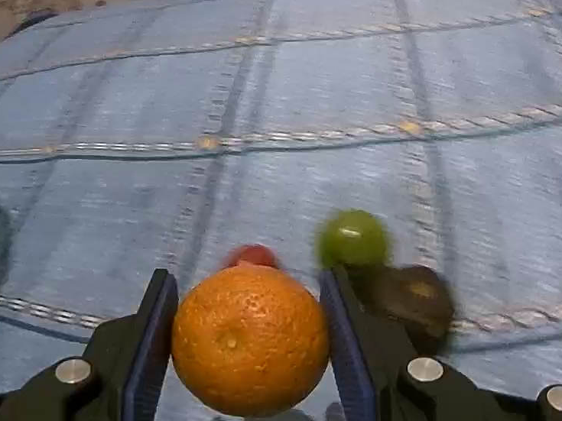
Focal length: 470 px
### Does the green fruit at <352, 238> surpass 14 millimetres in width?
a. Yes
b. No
a

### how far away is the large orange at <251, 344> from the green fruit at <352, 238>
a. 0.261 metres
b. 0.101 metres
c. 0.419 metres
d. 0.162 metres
b

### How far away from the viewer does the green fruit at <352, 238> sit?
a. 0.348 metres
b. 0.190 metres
b

